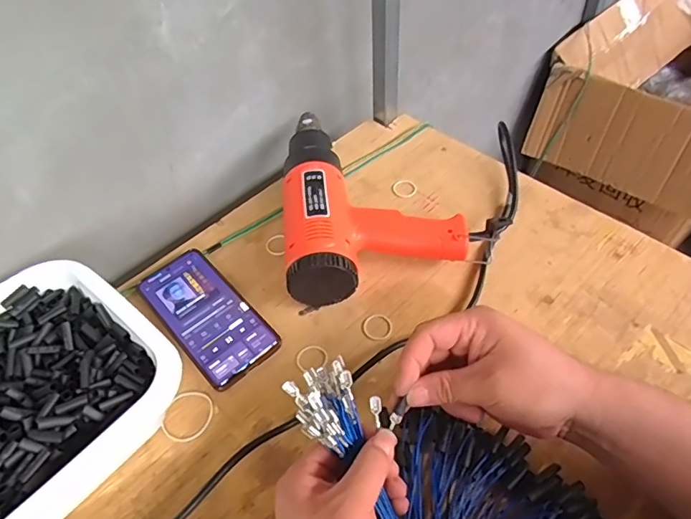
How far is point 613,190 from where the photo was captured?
1.247 m

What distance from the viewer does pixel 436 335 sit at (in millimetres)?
366

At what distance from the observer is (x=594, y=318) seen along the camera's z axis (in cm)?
49.9

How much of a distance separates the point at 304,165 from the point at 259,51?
177 millimetres

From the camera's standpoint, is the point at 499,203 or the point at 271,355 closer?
the point at 271,355

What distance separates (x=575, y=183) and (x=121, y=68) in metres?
1.150

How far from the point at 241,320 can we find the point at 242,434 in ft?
0.373

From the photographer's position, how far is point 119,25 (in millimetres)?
486

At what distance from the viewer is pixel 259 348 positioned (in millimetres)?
492

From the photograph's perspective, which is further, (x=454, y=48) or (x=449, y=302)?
(x=454, y=48)

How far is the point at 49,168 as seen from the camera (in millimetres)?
504

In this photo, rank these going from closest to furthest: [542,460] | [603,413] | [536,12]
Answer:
1. [603,413]
2. [542,460]
3. [536,12]

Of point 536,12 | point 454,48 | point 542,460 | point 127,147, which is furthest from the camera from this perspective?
point 536,12

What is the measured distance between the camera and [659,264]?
0.533 meters

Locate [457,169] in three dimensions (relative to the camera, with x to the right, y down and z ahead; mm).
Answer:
(144, -116, 651)

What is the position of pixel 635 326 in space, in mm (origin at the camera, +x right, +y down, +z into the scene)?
(280, 65, 490)

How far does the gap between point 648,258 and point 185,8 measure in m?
0.551

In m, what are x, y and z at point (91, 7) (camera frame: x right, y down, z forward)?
(-0.231, -0.229, 0.462)

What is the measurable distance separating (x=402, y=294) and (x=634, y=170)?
92.3cm

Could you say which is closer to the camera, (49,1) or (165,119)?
(49,1)

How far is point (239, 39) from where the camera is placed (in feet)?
1.945

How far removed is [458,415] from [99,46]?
1.517 ft

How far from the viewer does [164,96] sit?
55.5 centimetres
